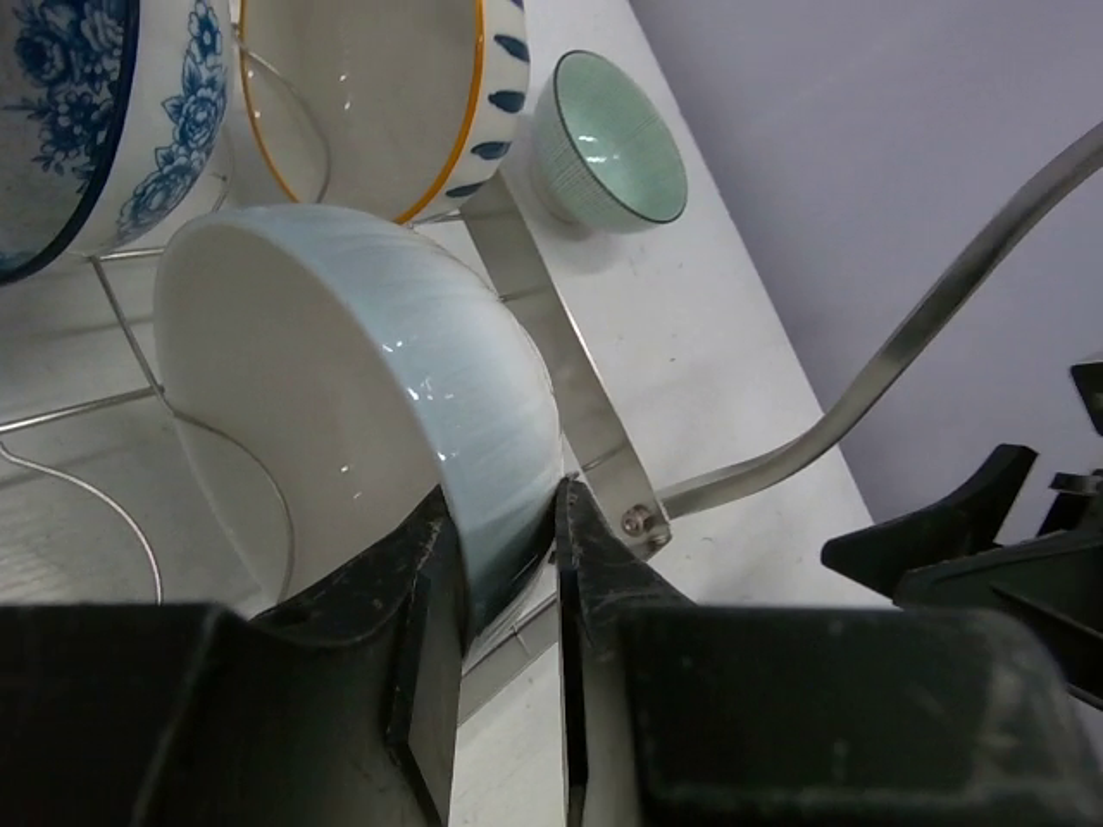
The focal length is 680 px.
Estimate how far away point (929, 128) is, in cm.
52.9
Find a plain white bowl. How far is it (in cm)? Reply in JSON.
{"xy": [328, 336], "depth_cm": 17.4}
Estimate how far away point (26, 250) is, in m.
0.150
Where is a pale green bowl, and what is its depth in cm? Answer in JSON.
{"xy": [617, 145], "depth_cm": 44.1}
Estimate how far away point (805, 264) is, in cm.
61.3
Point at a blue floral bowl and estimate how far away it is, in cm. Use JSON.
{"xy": [112, 85], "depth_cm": 12.4}
